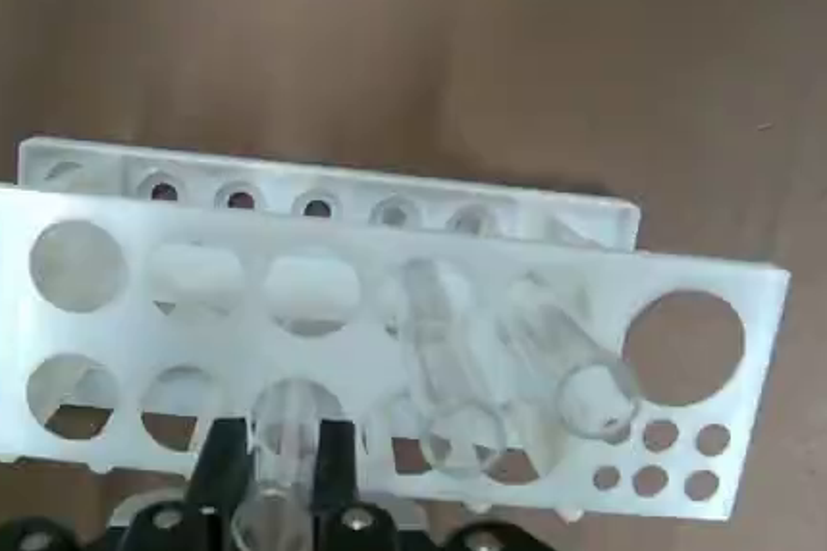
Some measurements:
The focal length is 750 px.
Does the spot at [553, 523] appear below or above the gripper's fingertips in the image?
The spot at [553, 523] appears below the gripper's fingertips in the image.
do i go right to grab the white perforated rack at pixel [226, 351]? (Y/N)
N
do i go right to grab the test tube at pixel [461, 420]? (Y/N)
Y
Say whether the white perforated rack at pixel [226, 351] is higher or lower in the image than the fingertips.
In the image, the white perforated rack at pixel [226, 351] appears higher than the fingertips.
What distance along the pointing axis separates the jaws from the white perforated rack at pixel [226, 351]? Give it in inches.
Around 1.0 in to go.
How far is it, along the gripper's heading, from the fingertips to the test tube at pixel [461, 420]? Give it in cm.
1.9 cm forward.
